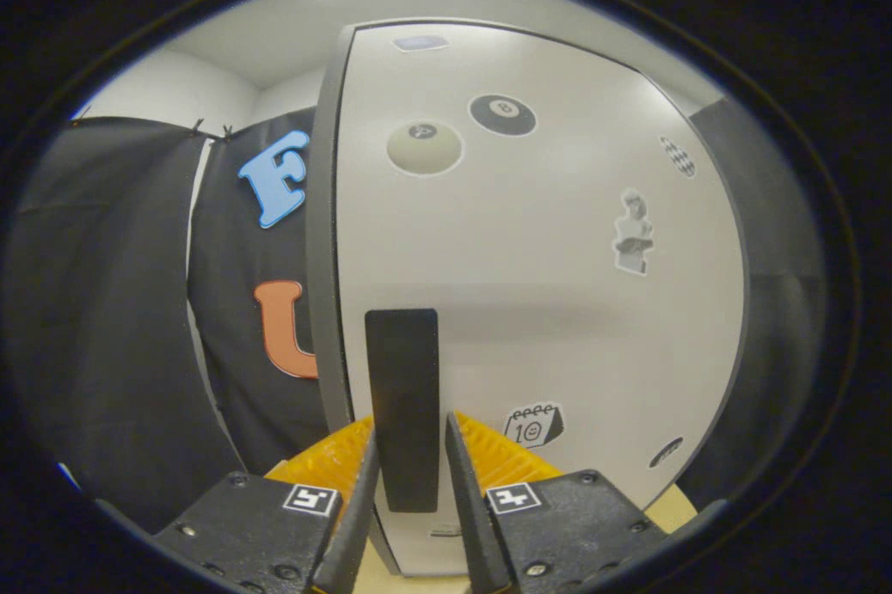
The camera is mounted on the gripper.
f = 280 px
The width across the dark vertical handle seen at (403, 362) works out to 0.033 m.
